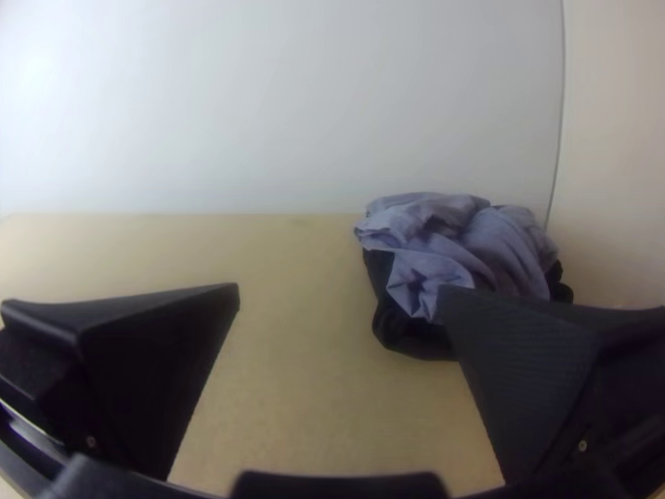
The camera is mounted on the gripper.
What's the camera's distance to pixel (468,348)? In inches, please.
3.5in
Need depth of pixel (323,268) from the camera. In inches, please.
15.7in
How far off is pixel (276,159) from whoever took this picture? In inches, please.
24.9in
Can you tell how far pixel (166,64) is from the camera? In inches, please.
20.9in
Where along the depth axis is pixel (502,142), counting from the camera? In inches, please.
24.0in
